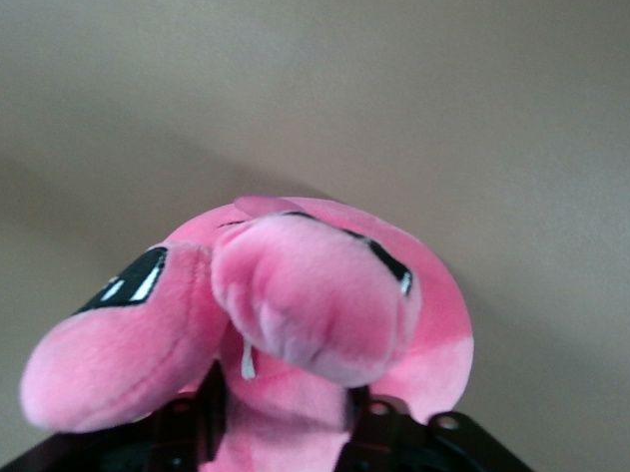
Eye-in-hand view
How do pixel (215, 271) and pixel (131, 46) compare, which is closer to the camera? -> Pixel (215, 271)
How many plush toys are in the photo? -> There is one plush toy.
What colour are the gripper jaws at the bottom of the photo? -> The gripper jaws are black.
From this vantage point, how far off is pixel (395, 174)? Round it. Don't use digits. -> Ten inches
Which is at less depth: pixel (438, 234) or the toy at (315, 295)? -> The toy at (315, 295)
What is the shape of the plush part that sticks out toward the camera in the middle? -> It is a rounded, bulging shape.
